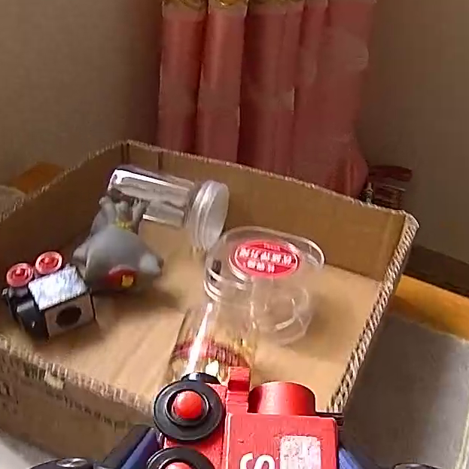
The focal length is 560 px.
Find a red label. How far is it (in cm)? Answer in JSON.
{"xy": [259, 258], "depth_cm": 37.0}
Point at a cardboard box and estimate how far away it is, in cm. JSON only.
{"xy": [71, 394], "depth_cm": 25.0}
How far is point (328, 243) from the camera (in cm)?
43.5
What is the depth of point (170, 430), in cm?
13.2
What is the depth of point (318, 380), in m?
0.343
